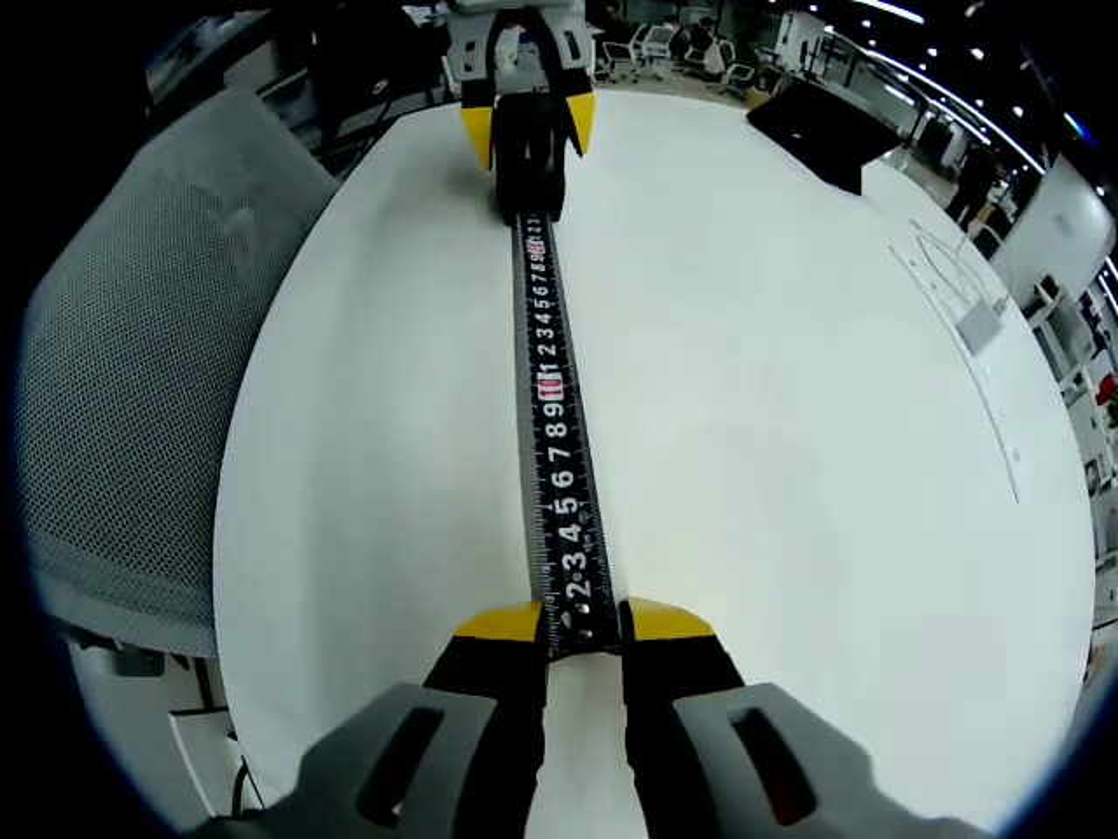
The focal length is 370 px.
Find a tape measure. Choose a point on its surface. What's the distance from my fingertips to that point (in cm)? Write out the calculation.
Where the fingertips would meet: pixel (584, 598), depth ≈ 12.5 cm
Tape measure: pixel (568, 563), depth ≈ 12.2 cm
Ahead = object depth − fingertip depth = 12.2 − 12.5 = -0.3 cm
Right of the fingertips ≈ -0.6 cm
Down from the fingertips ≈ -1.5 cm
Distance = √(ahead² + right² + down²) = √((-0.3)² + (-0.6)² + (-1.5)²) = 1.6 cm
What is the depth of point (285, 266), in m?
0.233
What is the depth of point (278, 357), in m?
0.175
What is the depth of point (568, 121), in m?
0.185
